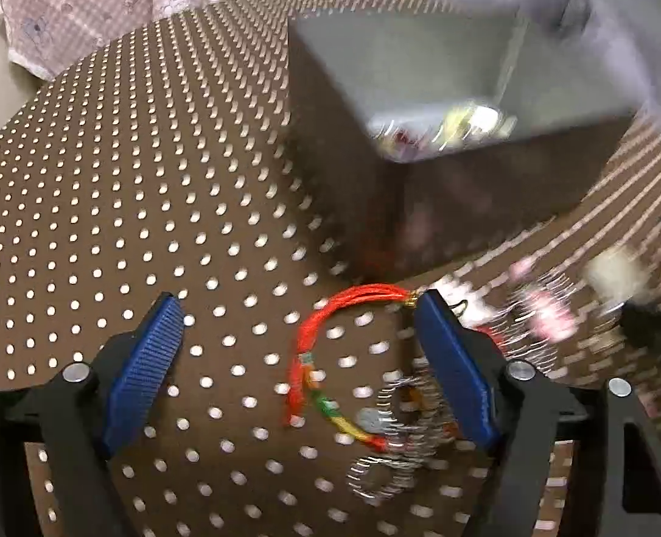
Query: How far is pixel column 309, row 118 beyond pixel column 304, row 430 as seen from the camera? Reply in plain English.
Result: Just about 2.5 centimetres.
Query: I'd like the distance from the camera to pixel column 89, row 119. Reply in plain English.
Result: Estimated at 18.5 centimetres.
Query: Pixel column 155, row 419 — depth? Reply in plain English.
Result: Roughly 11.0 centimetres from the viewpoint.
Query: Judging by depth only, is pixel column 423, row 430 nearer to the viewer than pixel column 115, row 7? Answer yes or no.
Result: yes
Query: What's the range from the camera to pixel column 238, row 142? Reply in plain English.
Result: Close to 18.1 centimetres.
